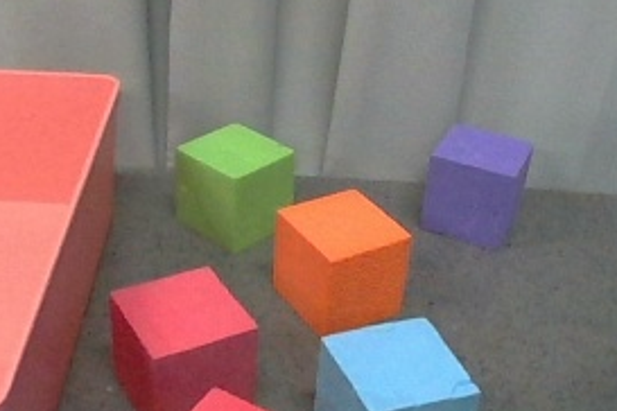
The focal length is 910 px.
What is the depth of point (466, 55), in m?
0.676
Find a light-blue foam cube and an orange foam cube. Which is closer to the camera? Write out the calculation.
Light-blue foam cube: at (398, 403), depth ≈ 42.5 cm
Orange foam cube: at (344, 256), depth ≈ 52.9 cm
Comparison: 42.5 < 52.9
Closer: light-blue foam cube
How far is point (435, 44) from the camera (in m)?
0.661
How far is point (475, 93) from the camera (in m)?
0.703
